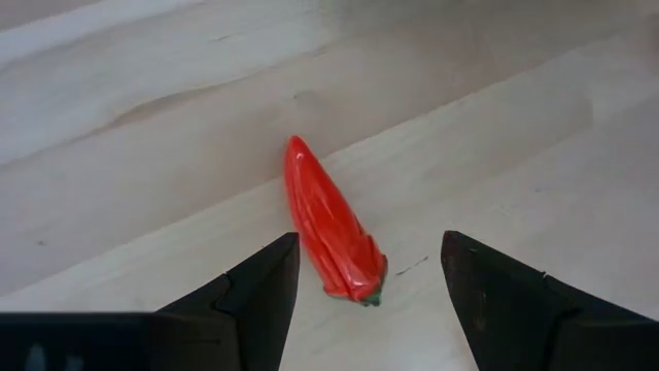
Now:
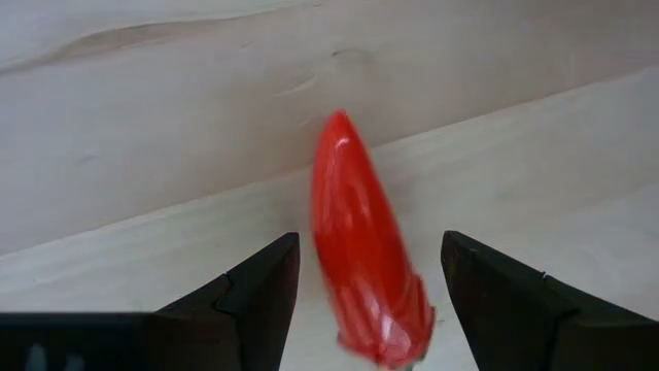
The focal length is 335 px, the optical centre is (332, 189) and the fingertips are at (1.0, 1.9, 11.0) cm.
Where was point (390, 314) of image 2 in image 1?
[353, 264]
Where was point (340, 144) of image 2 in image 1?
[298, 158]
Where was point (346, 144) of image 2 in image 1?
[302, 158]
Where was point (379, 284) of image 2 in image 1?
[342, 247]
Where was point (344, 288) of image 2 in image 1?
[321, 253]
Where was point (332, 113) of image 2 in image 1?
[290, 138]
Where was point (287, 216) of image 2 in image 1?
[273, 212]
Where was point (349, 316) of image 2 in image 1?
[327, 272]
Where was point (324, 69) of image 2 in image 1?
[289, 108]
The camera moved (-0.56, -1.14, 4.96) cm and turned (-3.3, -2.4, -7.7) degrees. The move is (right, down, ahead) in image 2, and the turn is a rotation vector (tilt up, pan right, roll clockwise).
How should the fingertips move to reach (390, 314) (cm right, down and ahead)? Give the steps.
In image 1: (353, 264)
Lens distortion: small
Without the rotation = (353, 264) rotated by (3.3, 2.4, 7.7) degrees = (358, 247)
Disparity in y = 247 − 314 = -67 px
Pixels from centre = 247 − 189 = 58 px
Depth = (focal length × move down − pixels from centre × move ahead) / disparity = (335 × (-1.14) − 58 × 4.96) / (-67) = (-381.9 − 287.68) / (-67) = -669.58 / (-67) = 10.0 cm
Right of the camera = (x − centre x) × depth / focal length = (390 − 332) × 10.0 / 335 = 1.7 cm
Down from the camera = (y − centre y) × depth / focal length = (314 − 189) × 10.0 / 335 = 3.7 cm
Offset = (right, down, depth) − fingertips = (1.7, 3.7, 10.0) − (1.0, 1.9, 11.0) = (0.7, 1.8, -1.0) cm
If I closed now, would that point be between the fingertips? maybe
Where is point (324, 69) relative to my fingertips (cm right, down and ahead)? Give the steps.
In image 1: (289, 108)
Lens distortion: small, but the shift is too small to rely on once the turn is undone
Depth by eye ≈ 10.1 cm
Right of the camera = (x − centre x) × depth / focal length = (324 − 332) × 10.1 / 335 = -0.2 cm
Down from the camera = (y − centre y) × depth / focal length = (69 − 189) × 10.1 / 335 = -3.6 cm
Offset = (right, down, depth) − fingertips = (-0.2, -3.6, 10.1) − (1.0, 1.9, 11.0) = (-1.2, -5.5, -0.9) cm
If I closed now, would that point be between the fingertips? no
